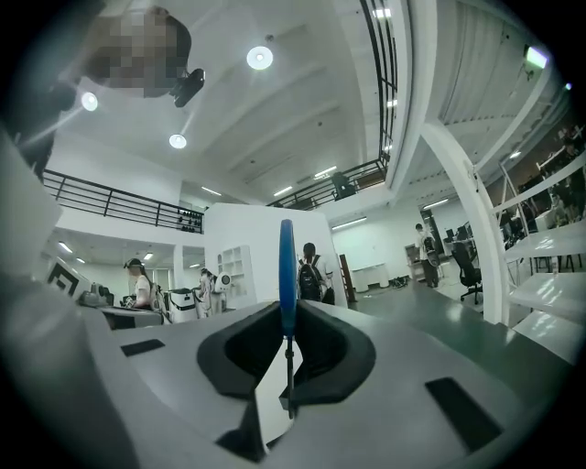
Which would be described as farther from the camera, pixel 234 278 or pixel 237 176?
pixel 237 176

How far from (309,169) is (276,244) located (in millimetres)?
5309

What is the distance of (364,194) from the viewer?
11.381 feet

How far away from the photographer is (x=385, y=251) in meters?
3.89

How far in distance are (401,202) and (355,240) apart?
2030mm

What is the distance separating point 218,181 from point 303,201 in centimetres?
408.8

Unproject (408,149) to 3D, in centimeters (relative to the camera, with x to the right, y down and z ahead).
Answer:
(188.6, -131.6, 161.6)

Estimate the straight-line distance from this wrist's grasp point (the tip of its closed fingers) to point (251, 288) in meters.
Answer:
3.10

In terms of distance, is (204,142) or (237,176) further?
(237,176)

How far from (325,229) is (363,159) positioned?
4.75 m

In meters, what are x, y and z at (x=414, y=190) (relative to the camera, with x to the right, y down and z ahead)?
(3.469, -1.154, 3.043)

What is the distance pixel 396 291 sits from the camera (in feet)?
9.29

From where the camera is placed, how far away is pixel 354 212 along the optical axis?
367.7 centimetres

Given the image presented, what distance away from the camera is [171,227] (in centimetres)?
357.9

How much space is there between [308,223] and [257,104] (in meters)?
4.23

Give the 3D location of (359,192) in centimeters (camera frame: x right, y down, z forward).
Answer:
(190.5, -109.1, 354.3)

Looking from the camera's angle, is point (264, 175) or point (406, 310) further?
point (264, 175)

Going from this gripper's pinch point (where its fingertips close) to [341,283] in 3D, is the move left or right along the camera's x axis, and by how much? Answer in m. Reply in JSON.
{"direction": "right", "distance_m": 0.858}

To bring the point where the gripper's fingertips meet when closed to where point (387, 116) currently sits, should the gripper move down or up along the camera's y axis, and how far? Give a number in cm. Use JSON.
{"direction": "up", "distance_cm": 241.4}

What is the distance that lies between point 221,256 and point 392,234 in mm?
5106

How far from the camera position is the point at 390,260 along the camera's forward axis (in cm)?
377.4

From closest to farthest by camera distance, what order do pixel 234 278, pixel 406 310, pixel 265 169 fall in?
1. pixel 406 310
2. pixel 234 278
3. pixel 265 169

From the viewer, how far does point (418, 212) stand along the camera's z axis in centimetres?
353.6

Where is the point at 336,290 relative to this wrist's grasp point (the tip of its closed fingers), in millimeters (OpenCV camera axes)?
(770, 933, 2045)

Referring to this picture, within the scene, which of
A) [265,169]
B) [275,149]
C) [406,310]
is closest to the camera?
[406,310]

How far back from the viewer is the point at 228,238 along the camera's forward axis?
11.605ft

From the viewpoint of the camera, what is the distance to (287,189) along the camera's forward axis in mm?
7837
